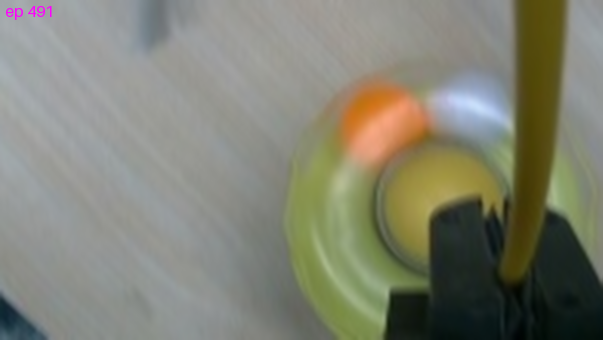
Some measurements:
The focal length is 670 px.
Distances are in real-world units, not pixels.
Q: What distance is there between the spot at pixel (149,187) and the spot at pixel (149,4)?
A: Roughly 6.3 cm.
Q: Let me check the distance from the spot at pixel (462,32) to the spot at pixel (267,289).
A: 11.8 cm or so.
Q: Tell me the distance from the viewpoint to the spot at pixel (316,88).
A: Roughly 24.6 cm from the viewpoint.
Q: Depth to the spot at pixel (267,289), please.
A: Depth: 25.2 cm.
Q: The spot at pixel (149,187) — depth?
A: Its depth is about 25.4 cm.
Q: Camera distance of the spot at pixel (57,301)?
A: It's about 26.0 cm away.
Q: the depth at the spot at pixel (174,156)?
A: Looks like 25.2 cm.
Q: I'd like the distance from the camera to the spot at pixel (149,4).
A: Approximately 25.0 cm.
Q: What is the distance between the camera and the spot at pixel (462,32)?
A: I'd say 24.0 cm.
